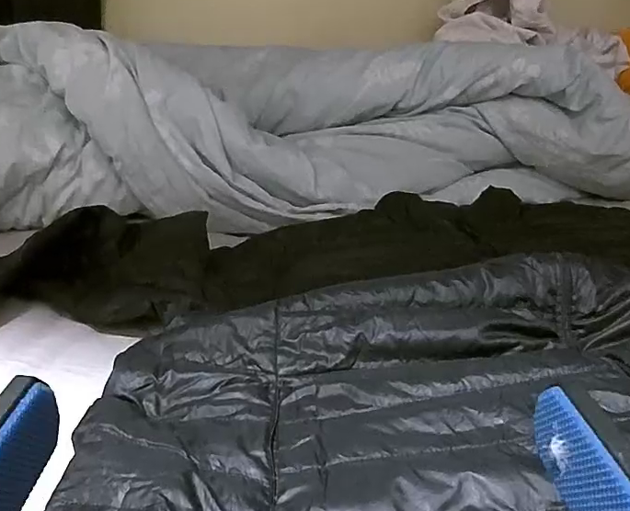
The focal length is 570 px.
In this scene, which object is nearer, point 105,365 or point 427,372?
point 427,372

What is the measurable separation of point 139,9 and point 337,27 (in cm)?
42.0

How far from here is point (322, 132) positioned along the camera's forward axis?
30.25 inches

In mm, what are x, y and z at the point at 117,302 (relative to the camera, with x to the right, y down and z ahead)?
(-152, 38, 417)

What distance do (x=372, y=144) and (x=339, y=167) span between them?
7.4 cm

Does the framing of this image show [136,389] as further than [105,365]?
No

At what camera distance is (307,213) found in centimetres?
67.3

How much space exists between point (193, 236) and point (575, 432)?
46.8cm

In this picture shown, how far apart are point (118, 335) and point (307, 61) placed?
551 mm

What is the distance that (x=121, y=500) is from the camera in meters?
0.191

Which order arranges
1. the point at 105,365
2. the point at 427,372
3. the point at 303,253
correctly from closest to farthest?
the point at 427,372 < the point at 105,365 < the point at 303,253

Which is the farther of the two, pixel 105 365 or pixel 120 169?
pixel 120 169

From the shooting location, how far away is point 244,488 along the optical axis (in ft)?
0.689

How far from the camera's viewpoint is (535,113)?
2.484 feet

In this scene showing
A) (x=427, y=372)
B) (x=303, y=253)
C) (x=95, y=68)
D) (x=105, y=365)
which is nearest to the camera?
(x=427, y=372)

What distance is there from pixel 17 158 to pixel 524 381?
68.5 centimetres

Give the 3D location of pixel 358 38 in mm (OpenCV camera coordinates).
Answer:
(91, -440, 1090)

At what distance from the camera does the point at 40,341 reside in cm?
38.0

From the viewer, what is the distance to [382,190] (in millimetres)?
715

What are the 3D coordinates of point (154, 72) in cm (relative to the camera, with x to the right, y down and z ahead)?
(-21.4, -24.3, 70.4)

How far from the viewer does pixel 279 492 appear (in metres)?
0.207

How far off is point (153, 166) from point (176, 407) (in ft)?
1.553

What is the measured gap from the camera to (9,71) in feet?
2.466
